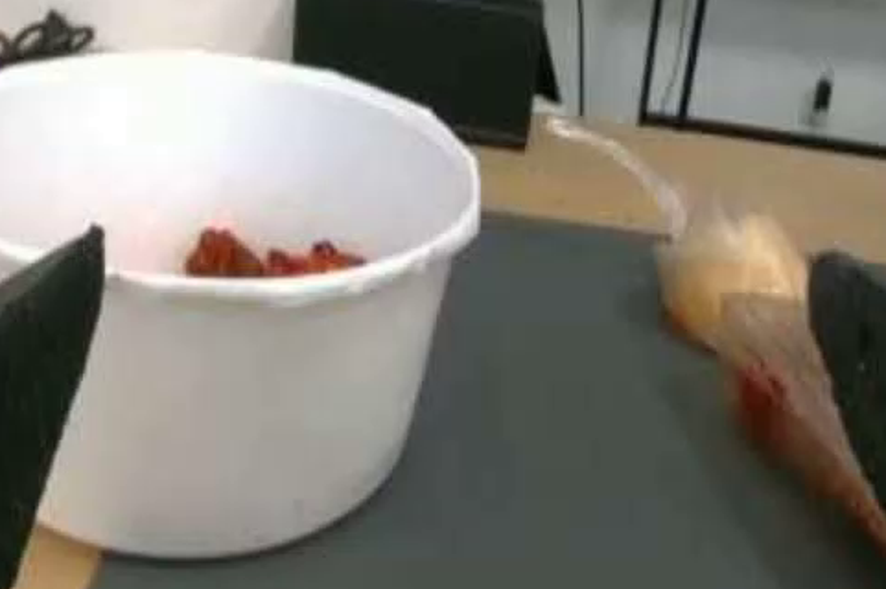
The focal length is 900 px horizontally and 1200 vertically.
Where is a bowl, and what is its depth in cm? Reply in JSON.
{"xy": [242, 404], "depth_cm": 29.9}
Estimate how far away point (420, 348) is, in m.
0.349
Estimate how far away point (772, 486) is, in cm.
40.4
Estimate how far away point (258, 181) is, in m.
0.476
